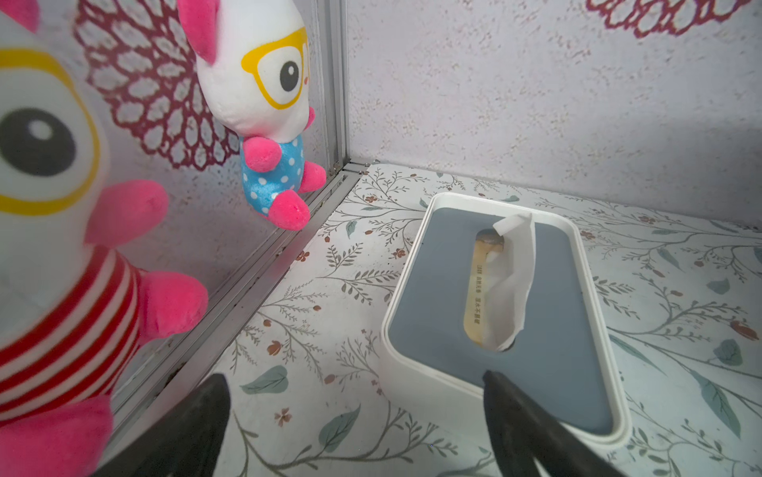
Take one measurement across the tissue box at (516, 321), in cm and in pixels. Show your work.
Real span: about 12.7 cm
Endpoints: (384, 318), (604, 323)
Span in the image = sqrt((604 - 384)^2 + (323 - 318)^2) = 220 px
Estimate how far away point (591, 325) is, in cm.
15.6
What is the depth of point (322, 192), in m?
0.384
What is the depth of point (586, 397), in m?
0.129
